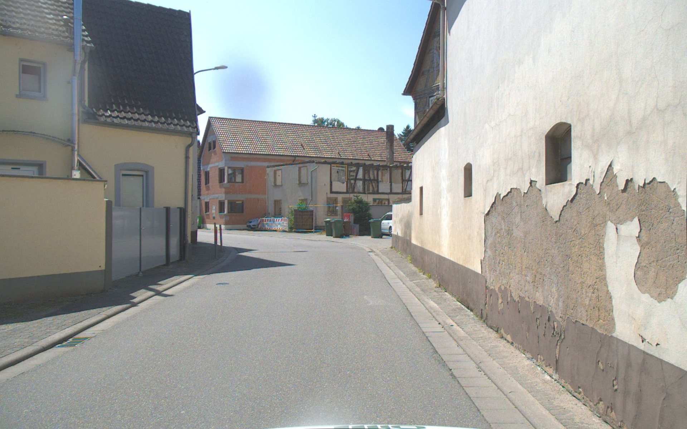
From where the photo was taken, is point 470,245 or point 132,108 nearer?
point 470,245

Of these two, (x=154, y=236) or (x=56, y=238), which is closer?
(x=56, y=238)

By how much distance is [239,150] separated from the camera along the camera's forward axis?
180 ft

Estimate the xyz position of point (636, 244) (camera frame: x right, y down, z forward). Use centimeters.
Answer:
(184, 20, 370)

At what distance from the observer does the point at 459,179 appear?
9.67m

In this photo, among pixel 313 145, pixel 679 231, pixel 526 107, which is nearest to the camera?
pixel 679 231

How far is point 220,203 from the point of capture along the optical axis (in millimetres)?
55901

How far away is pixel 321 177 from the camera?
45.7m

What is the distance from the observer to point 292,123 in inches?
2439

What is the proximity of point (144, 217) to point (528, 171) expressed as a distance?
10916mm

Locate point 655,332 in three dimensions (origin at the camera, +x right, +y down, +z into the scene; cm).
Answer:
(184, 70, 347)

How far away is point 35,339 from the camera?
7331mm

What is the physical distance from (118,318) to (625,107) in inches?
304

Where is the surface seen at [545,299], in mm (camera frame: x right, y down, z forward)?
(1846, 787, 5423)

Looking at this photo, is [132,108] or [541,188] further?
[132,108]

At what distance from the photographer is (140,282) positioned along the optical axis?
503 inches

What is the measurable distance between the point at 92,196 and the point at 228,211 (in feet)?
144

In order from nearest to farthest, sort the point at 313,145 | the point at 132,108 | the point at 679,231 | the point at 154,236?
the point at 679,231, the point at 154,236, the point at 132,108, the point at 313,145

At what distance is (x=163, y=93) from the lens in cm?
1874

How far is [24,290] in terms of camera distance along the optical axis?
10.0 meters

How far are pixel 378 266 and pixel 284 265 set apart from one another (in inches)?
106

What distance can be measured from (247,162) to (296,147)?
5.54 metres

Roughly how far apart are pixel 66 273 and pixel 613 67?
998cm
